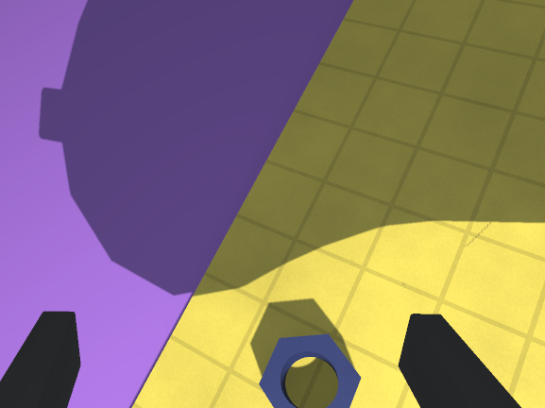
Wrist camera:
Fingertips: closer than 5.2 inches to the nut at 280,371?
yes
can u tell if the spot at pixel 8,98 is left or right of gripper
left
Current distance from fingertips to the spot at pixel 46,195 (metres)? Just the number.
0.193
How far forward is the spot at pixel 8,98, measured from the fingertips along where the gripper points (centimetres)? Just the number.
22.8
